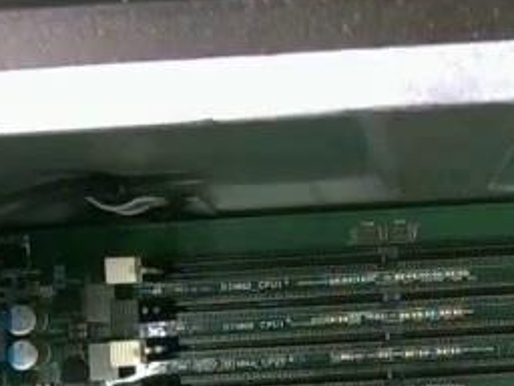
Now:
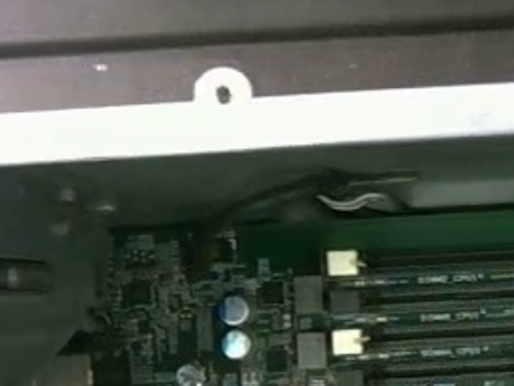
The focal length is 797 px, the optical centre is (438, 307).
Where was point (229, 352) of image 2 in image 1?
[16, 363]
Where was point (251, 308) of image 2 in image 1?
[41, 317]
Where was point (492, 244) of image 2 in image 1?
[298, 249]
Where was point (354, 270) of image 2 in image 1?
[135, 277]
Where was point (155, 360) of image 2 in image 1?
out of view
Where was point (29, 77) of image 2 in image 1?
out of view
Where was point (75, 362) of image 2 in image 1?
out of view
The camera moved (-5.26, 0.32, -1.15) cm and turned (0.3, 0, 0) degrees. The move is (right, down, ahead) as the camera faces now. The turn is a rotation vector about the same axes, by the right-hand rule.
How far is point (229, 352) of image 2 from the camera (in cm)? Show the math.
Match in image 1: (16, 363)
Lens distortion: small
With the camera's turn undone = (16, 363) rotated by (-0.3, 0, 0) degrees = (16, 367)
Shift in x = 16 − 229 = -213 px
Pixels from centre = 16 − 438 = -422 px
Depth = (focal length × move right − pixels from centre × move ahead) / shift = (797 × (-5.26) − (-422) × (-1.15)) / (-213) = (-4192.22 − 485.3) / (-213) = -4677.52 / (-213) = 22.0 cm
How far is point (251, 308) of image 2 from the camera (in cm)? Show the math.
Match in image 1: (41, 317)
Lens distortion: small
With the camera's turn undone = (41, 317) rotated by (-0.3, 0, 0) degrees = (41, 321)
Shift in x = 41 − 251 = -210 px
Pixels from centre = 41 − 438 = -397 px
Depth = (focal length × move right − pixels from centre × move ahead) / shift = (797 × (-5.26) − (-397) × (-1.15)) / (-210) = (-4192.22 − 456.55) / (-210) = -4648.77 / (-210) = 22.1 cm
